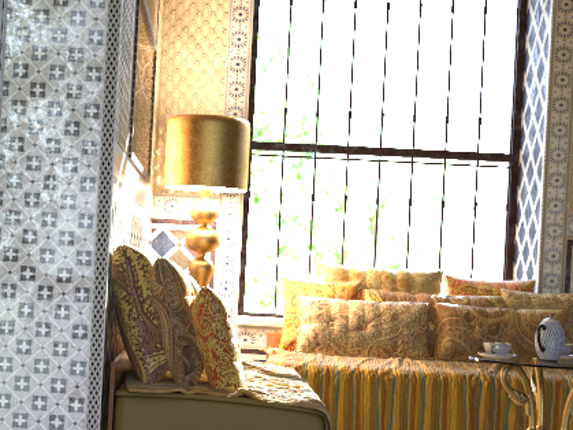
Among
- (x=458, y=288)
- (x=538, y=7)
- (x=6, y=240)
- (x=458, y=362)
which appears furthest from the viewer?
(x=538, y=7)

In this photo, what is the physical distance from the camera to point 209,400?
22.4 feet

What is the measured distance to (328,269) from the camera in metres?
11.3

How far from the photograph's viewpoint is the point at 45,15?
6488mm

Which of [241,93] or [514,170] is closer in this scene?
[241,93]

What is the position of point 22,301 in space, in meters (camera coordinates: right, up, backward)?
(-1.42, -0.47, -6.41)

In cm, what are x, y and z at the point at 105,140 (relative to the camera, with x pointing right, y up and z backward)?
(-97, 40, -645)

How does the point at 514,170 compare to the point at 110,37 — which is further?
the point at 514,170

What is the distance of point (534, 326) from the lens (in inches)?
427

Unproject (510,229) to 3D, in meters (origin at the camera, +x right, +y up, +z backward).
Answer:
(2.27, -0.15, -12.62)

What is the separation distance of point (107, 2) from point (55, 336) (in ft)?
5.95

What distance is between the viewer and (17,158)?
6.44 metres

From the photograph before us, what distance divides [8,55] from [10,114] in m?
0.32

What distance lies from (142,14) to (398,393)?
378cm

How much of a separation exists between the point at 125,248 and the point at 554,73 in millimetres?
6031

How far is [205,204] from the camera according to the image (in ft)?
34.9

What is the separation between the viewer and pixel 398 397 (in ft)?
33.4

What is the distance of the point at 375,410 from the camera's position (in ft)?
33.3

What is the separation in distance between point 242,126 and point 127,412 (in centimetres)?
424

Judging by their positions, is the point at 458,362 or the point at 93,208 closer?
the point at 93,208

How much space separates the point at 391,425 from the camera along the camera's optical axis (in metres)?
10.1

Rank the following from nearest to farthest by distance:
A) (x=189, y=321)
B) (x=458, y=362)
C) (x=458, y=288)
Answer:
(x=189, y=321)
(x=458, y=362)
(x=458, y=288)

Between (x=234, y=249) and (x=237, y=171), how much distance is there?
1.21m
